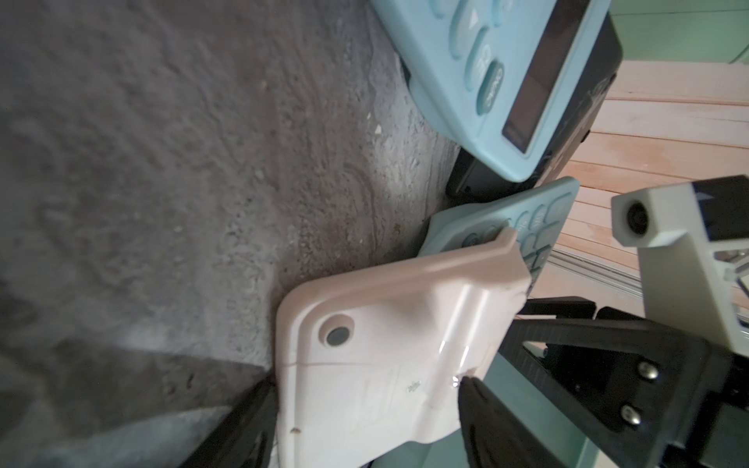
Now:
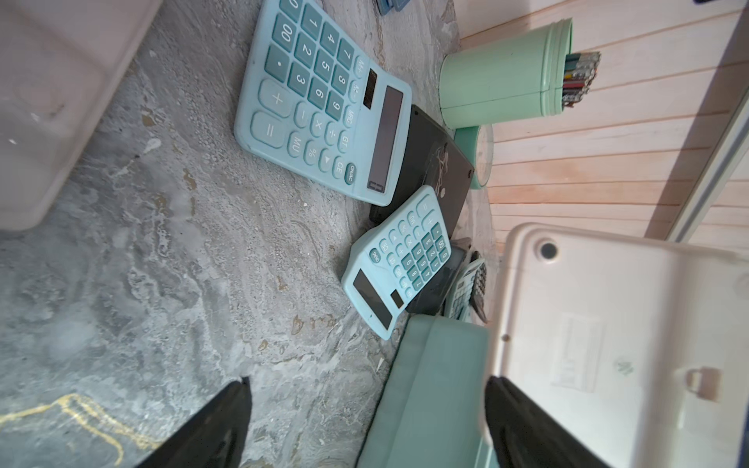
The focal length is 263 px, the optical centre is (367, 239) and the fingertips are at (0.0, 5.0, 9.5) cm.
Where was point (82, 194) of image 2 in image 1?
out of view
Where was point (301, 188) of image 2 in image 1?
[380, 85]
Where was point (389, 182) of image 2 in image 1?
[538, 135]
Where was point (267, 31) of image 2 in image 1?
out of view
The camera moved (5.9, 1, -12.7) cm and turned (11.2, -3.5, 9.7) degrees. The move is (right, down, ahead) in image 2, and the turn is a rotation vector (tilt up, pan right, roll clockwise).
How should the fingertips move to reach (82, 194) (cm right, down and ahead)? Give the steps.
Match in image 1: out of view, so can't triangulate
Depth by eye ≈ 12.5 cm
Right of the camera = (x - centre x) × depth / focal length = (82 - 367) × 12.5 / 263 = -13.5 cm
Down from the camera = (y - centre y) × depth / focal length = (194 - 239) × 12.5 / 263 = -2.1 cm
From the fingertips = (right, down, depth) - fingertips = (-13.5, -2.1, 12.5) - (0.0, 5.0, 9.5) = (-13.5, -7.1, 3.0) cm
Between the fingers? no
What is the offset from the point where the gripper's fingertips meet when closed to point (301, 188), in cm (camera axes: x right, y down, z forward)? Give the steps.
Match in image 1: (380, 85)
Lens distortion: small
Without the rotation = (380, 85) rotated by (-11.2, 3.5, -9.7) degrees = (374, 146)
Disparity in x = 374 - 301 = 73 px
Pixels from centre = 374 - 367 = 7 px
Depth = (focal length × move right - pixels from centre × move ahead) / disparity = (263 × 5.9 - 7 × (-12.7)) / 73 = (1551.7 - (-88.9)) / 73 = 1640.6 / 73 = 22.5 cm
Right of the camera ≈ -5.7 cm
Down from the camera ≈ -4.1 cm
From the fingertips = (right, down, depth) - fingertips = (-5.7, -4.1, 22.5) - (0.0, 5.0, 9.5) = (-5.7, -9.1, 13.0) cm
Between the fingers? no
